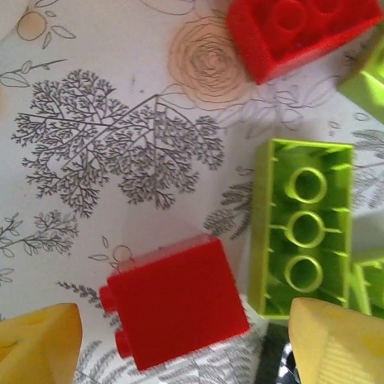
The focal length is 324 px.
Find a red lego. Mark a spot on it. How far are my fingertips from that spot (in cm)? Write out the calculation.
Where the fingertips would meet: pixel (185, 317), depth ≈ 9.4 cm
Red lego: pixel (174, 300), depth ≈ 10.2 cm
Ahead = object depth − fingertip depth = 10.2 − 9.4 = 0.8 cm
Right of the fingertips ≈ -0.3 cm
Down from the fingertips ≈ -0.2 cm
Distance = √(ahead² + right² + down²) = √(0.8² + (-0.3)² + (-0.2)²) = 0.9 cm
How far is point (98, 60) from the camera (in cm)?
13.5
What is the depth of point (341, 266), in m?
0.115
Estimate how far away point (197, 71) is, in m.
0.137
